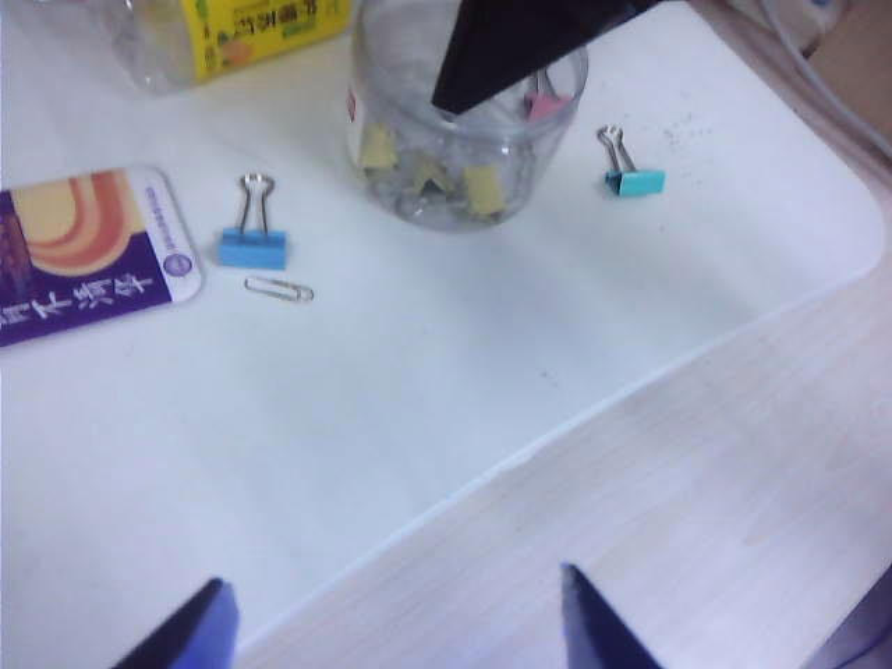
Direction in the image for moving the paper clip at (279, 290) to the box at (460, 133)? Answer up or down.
up
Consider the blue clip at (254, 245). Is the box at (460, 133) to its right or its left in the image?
right
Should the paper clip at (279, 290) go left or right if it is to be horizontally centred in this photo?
right
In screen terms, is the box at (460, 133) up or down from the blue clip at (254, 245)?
up
